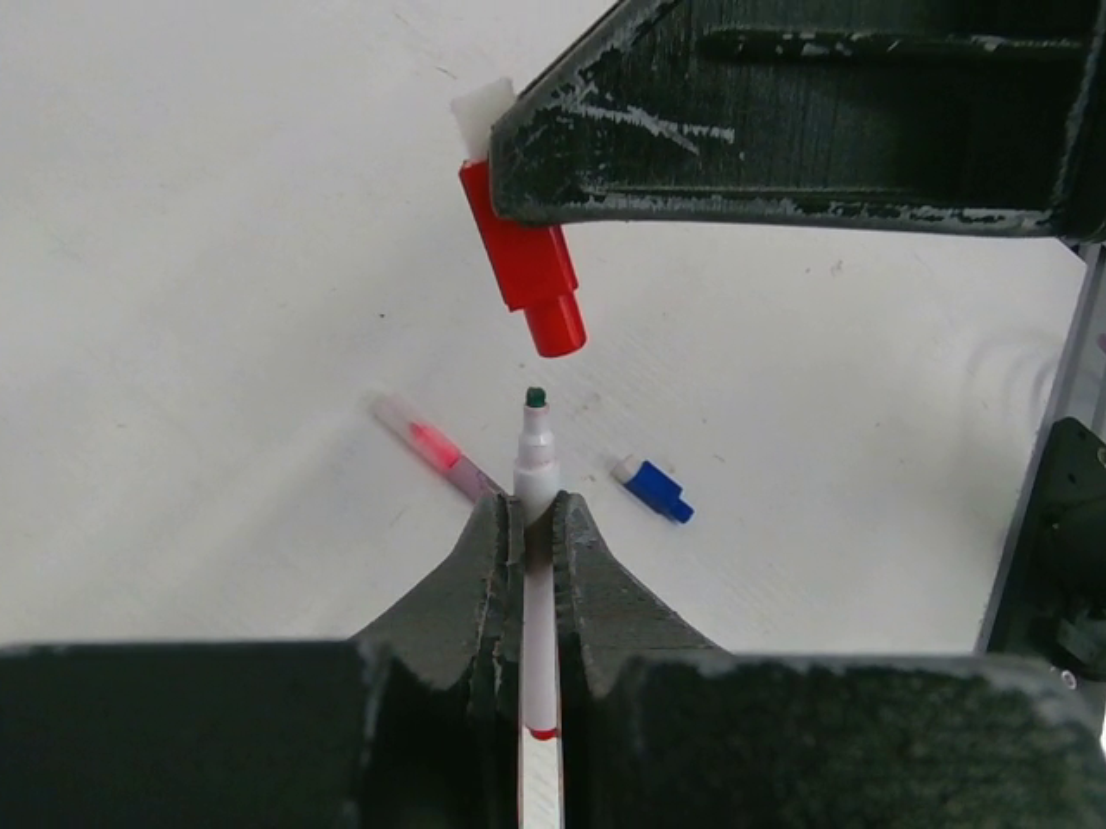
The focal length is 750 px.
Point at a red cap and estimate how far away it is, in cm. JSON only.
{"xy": [527, 254], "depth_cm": 11.8}
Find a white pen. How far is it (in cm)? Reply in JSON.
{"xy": [538, 470], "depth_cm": 13.9}
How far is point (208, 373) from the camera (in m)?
0.304
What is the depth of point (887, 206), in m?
0.111
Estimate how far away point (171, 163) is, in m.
0.337
